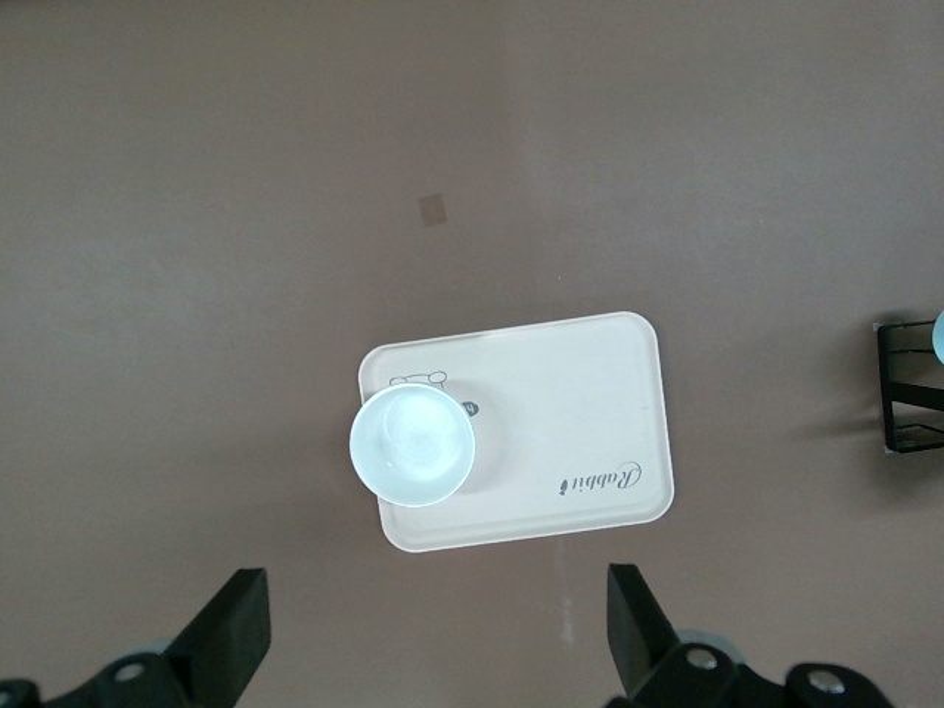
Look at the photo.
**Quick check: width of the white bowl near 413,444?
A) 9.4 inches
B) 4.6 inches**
B

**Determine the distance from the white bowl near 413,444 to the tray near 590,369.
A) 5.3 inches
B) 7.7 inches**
B

